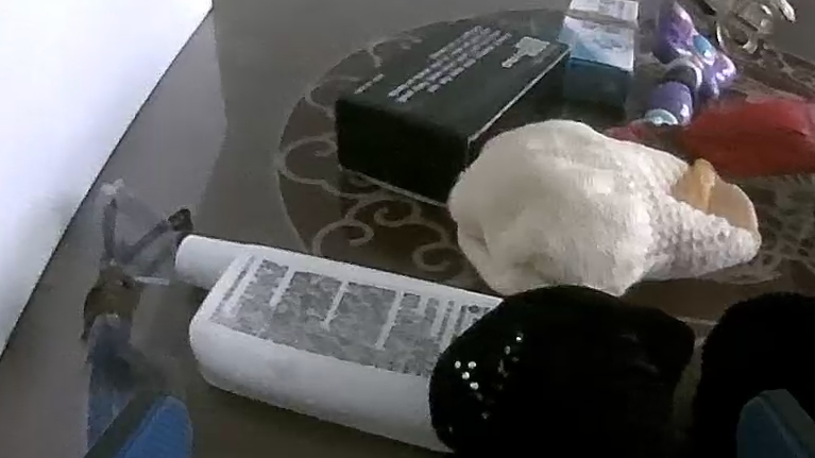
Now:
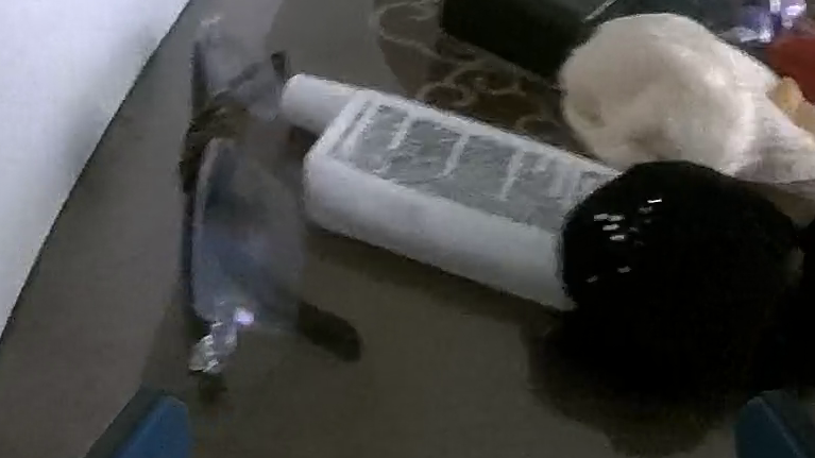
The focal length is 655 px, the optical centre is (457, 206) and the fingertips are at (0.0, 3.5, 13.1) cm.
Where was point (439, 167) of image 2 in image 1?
[318, 320]
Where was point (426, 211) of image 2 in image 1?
[303, 368]
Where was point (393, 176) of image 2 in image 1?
[272, 335]
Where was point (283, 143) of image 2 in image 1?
[186, 304]
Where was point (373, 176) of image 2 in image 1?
[252, 337]
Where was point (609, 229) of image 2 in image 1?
[466, 376]
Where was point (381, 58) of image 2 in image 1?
[281, 203]
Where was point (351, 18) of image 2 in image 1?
[260, 160]
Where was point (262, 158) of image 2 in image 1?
[163, 322]
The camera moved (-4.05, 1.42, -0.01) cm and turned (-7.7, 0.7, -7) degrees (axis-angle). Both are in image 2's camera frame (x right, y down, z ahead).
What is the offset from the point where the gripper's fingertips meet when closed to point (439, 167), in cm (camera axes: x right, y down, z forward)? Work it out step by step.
In image 1: (318, 320)
Lens distortion: small
With the camera's turn undone = (318, 320) rotated by (7.7, -0.7, 7) degrees = (304, 213)
Parallax in x = 304 - 439 = -135 px
Pixels from centre = 304 - 457 = -153 px
Depth = (focal length * move right - pixels from centre * move ahead) / parallax = (655 * (-4.05) - (-153) * (-0.01)) / (-135) = (-2652.75 - 1.53) / (-135) = -2654.28 / (-135) = 19.7 cm
Right of the camera = (x - centre x) * depth / focal length = (439 - 457) * 19.7 / 655 = -0.5 cm
Down from the camera = (y - centre y) * depth / focal length = (167 - 206) * 19.7 / 655 = -1.2 cm
Offset = (right, down, depth) - fingertips = (-0.5, -1.2, 19.7) - (0.0, 3.5, 13.1) = (-0.5, -4.7, 6.6) cm
Would the fingertips close on that exact spot? no
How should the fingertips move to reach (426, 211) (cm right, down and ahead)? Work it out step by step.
In image 1: (303, 368)
Lens distortion: small
With the camera's turn undone = (303, 368) rotated by (7.7, -0.7, 7) degrees = (285, 258)
Parallax in x = 285 - 426 = -141 px
Pixels from centre = 285 - 457 = -172 px
Depth = (focal length * move right - pixels from centre * move ahead) / parallax = (655 * (-4.05) - (-172) * (-0.01)) / (-141) = (-2652.75 - 1.72) / (-141) = -2654.47 / (-141) = 18.8 cm
Right of the camera = (x - centre x) * depth / focal length = (426 - 457) * 18.8 / 655 = -0.9 cm
Down from the camera = (y - centre y) * depth / focal length = (211 - 206) * 18.8 / 655 = 0.1 cm
Offset = (right, down, depth) - fingertips = (-0.9, 0.1, 18.8) - (0.0, 3.5, 13.1) = (-0.9, -3.4, 5.7) cm
Would the fingertips close on that exact spot? no
